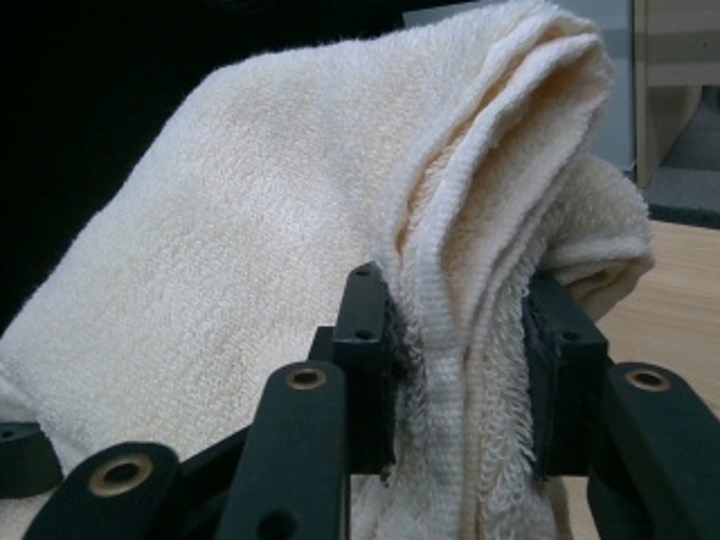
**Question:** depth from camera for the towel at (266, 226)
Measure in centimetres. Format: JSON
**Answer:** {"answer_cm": 11.1}

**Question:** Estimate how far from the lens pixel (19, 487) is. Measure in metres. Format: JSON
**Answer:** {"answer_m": 0.155}

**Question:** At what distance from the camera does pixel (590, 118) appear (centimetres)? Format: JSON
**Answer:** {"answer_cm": 7.7}

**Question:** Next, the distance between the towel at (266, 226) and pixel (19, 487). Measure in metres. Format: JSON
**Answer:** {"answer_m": 0.119}

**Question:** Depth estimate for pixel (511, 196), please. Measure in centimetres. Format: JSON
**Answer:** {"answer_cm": 7.9}

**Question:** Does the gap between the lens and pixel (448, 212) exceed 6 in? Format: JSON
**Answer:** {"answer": false}

